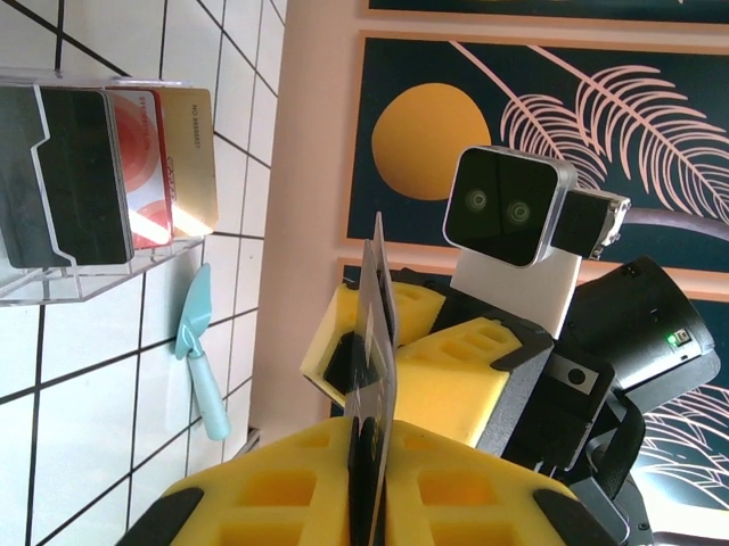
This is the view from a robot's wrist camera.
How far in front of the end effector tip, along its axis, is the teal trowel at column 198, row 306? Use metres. About 0.296 m
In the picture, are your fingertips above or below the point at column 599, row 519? Above
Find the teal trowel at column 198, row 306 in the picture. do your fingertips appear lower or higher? Lower
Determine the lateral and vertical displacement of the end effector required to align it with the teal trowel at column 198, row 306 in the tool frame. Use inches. 6.2 in to the left, 5.6 in down
